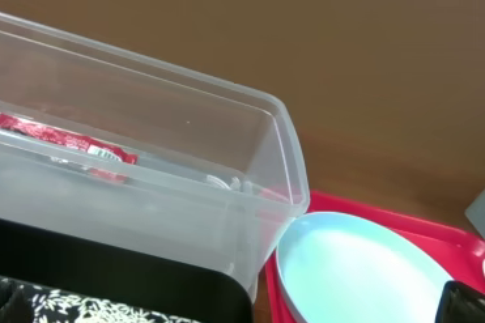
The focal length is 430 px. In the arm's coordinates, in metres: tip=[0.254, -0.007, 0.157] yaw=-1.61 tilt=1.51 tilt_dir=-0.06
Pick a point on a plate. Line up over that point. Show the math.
Plate: at (362, 281)
Going straight down, the gripper lands: below the image
Error right in the image ≈ 0.175 m
Error up in the image ≈ 0.205 m
Image right, in the arm's axes = (cos(yaw), sin(yaw)) = (cos(-1.61), sin(-1.61)) = (-0.039, -0.999)
Image up, in the arm's axes = (-sin(yaw), cos(yaw)) = (0.999, -0.039)
Move = error right * image right + error up * image up = 0.175 * (-0.039, -0.999) + 0.205 * (0.999, -0.039) = (0.198, -0.183) m
Target = tip + move = (0.254, -0.007) + (0.198, -0.183) = (0.452, -0.190) m
Length of the move = sqrt(0.198^2 + (-0.183)^2) = 0.270 m
Lined up already (within 0.02 m)? 0.270 >= 0.02, so no
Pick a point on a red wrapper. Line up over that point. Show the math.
Red wrapper: at (38, 127)
Going straight down, the gripper lands: below the image
Error right in the image ≈ -0.145 m
Error up in the image ≈ 0.298 m
Image right, in the arm's axes = (cos(yaw), sin(yaw)) = (cos(-1.61), sin(-1.61)) = (-0.039, -0.999)
Image up, in the arm's axes = (-sin(yaw), cos(yaw)) = (0.999, -0.039)
Move = error right * image right + error up * image up = -0.145 * (-0.039, -0.999) + 0.298 * (0.999, -0.039) = (0.303, 0.133) m
Target = tip + move = (0.254, -0.007) + (0.303, 0.133) = (0.557, 0.126) m
Length of the move = sqrt(0.303^2 + 0.133^2) = 0.331 m
Lined up already (within 0.02 m)? 0.331 >= 0.02, so no
